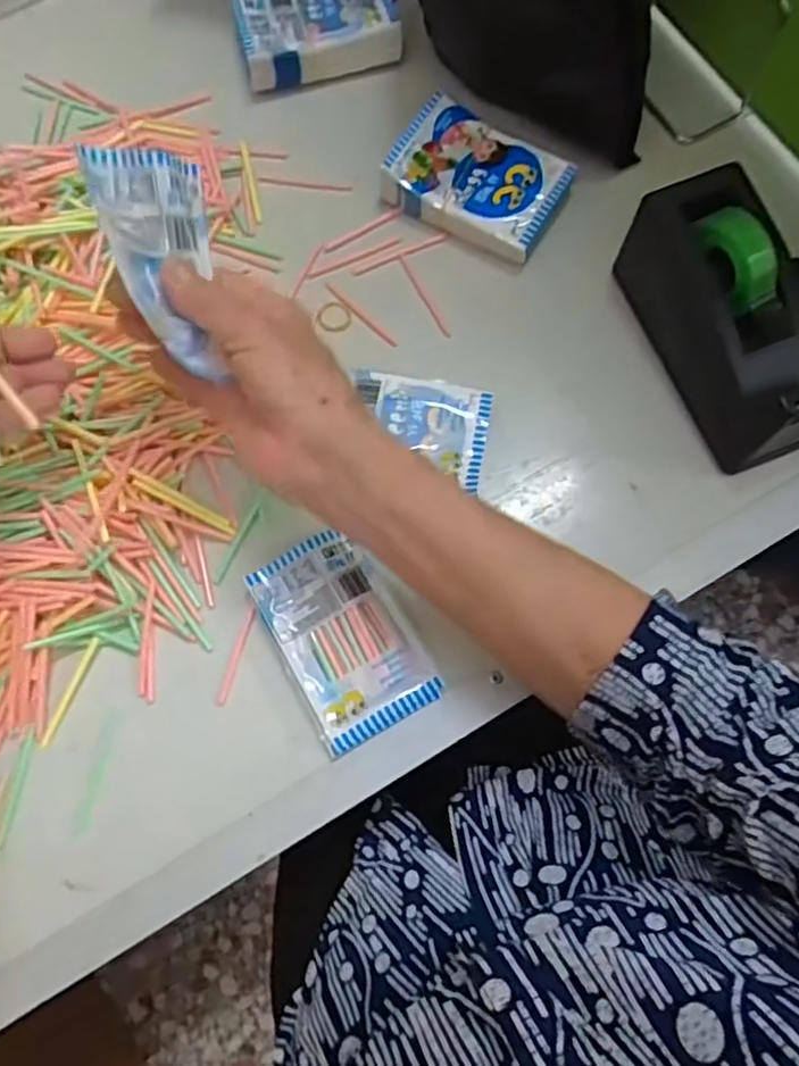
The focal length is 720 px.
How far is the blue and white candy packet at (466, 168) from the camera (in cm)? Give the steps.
Edge pixels: (396, 140), (550, 223)
Actual size ≈ 11.2 cm
Size in the image = √((550 - 396)² + (223 - 140)²) = 175 px
Depth = focal length × actual size / size in the image = 720 × 11.2 / 175 = 46.1 cm
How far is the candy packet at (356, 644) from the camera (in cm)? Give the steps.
Edge pixels: (288, 549), (393, 725)
Actual size ≈ 11.2 cm
Size in the image = √((393 - 288)² + (725 - 549)²) = 205 px
Depth = focal length × actual size / size in the image = 720 × 11.2 / 205 = 39.3 cm
